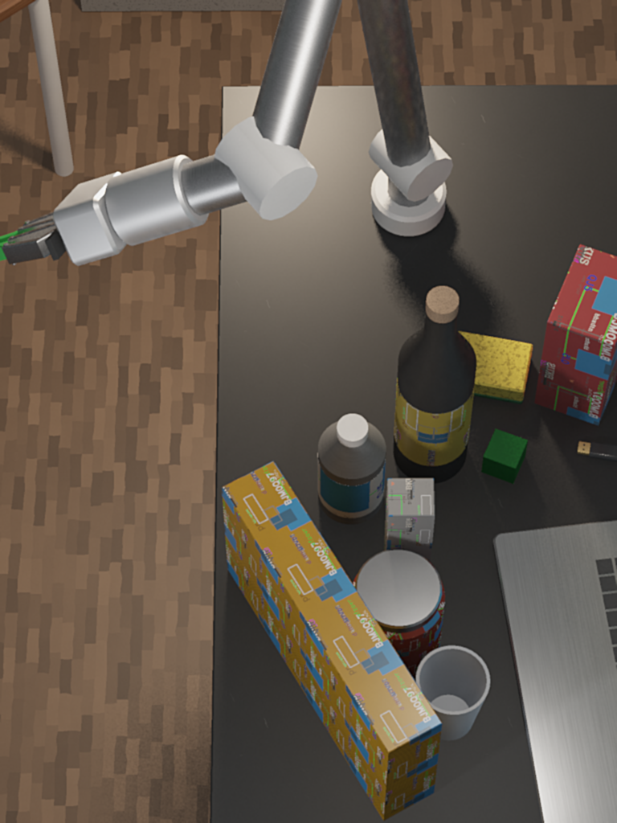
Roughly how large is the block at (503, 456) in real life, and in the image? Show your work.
Physical span ≈ 4.7 cm
Opposite edges: (496, 477), (512, 434)
Span in the image = √((512 − 496)² + (477 − 434)²) = 46 px
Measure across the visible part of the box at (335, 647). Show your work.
Physical span ≈ 35.3 cm
Opposite edges: (233, 481), (427, 796)
Span in the image = √((427 − 233)² + (796 − 481)²) = 370 px
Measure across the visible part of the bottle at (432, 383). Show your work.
Physical span ≈ 7.4 cm
Opposite edges: (397, 381), (474, 387)
Span in the image = √((474 − 397)² + (387 − 381)²) = 77 px
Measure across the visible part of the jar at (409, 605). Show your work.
Physical span ≈ 7.1 cm
Opposite edges: (380, 625), (442, 585)
Span in the image = √((442 − 380)² + (625 − 585)²) = 74 px
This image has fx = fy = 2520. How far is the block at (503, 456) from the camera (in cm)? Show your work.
Depth = focal length × physical span ÷ span in the image = 2520 × 4.7 ÷ 46 = 257.5 cm
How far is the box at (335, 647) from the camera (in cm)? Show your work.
Depth = focal length × physical span ÷ span in the image = 2520 × 35.3 ÷ 370 = 240.4 cm
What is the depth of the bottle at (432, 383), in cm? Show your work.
Depth = focal length × physical span ÷ span in the image = 2520 × 7.4 ÷ 77 = 242.2 cm
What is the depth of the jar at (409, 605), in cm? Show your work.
Depth = focal length × physical span ÷ span in the image = 2520 × 7.1 ÷ 74 = 241.8 cm
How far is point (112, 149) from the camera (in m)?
3.781
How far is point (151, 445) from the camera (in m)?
3.541
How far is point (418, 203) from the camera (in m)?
2.688
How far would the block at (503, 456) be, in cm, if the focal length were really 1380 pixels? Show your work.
Depth = focal length × physical span ÷ span in the image = 1380 × 4.7 ÷ 46 = 141.0 cm
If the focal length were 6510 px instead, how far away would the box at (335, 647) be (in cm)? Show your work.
Depth = focal length × physical span ÷ span in the image = 6510 × 35.3 ÷ 370 = 621.1 cm
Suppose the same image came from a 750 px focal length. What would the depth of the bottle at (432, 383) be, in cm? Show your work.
Depth = focal length × physical span ÷ span in the image = 750 × 7.4 ÷ 77 = 72.1 cm
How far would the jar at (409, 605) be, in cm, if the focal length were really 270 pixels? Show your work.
Depth = focal length × physical span ÷ span in the image = 270 × 7.1 ÷ 74 = 25.9 cm
